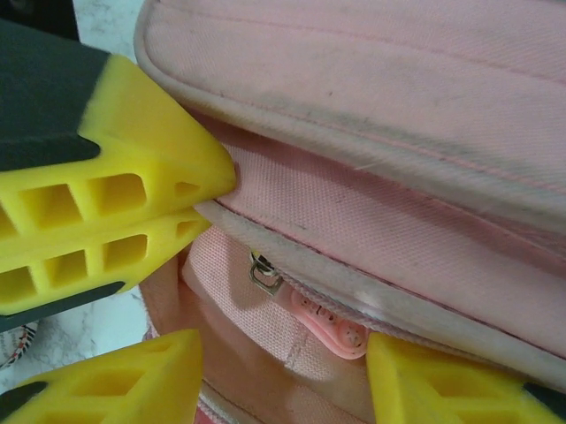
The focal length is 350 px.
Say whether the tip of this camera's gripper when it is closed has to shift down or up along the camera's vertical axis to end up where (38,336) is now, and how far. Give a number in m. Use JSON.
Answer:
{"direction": "down", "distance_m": 0.045}

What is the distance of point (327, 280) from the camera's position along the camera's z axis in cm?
7.4

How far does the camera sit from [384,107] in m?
0.07

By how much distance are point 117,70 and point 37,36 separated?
0.02m

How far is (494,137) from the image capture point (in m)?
0.07

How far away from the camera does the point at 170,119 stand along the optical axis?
0.08m

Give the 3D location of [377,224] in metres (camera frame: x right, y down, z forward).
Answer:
(0.020, 0.002, 0.075)

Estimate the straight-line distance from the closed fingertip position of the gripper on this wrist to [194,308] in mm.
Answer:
40

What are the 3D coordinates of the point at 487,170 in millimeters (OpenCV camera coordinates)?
(38, -8, 65)

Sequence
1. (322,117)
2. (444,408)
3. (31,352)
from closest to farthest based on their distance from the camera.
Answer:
(444,408) < (322,117) < (31,352)

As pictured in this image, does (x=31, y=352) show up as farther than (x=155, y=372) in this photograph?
Yes

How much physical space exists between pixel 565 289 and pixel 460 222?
0.074ft

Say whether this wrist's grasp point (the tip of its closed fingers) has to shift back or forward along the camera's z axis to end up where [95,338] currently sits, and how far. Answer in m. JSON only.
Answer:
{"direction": "forward", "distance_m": 0.123}

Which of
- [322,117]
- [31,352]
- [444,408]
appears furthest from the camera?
[31,352]

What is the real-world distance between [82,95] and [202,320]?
0.08m

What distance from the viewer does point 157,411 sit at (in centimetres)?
6.4

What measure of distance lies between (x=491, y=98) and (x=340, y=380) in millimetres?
87

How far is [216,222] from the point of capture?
0.09m

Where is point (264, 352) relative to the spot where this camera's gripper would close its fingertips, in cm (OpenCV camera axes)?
(-0.6, 0.9, 2.0)

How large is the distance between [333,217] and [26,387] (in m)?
0.07

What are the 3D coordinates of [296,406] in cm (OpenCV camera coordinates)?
(0.4, 5.9, 10.6)

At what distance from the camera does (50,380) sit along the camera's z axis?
0.07 meters

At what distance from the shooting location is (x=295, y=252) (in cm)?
7.7

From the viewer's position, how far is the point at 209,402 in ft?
0.34

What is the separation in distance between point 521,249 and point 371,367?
0.148 feet

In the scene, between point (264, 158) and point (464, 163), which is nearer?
point (464, 163)

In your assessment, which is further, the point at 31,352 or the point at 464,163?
the point at 31,352
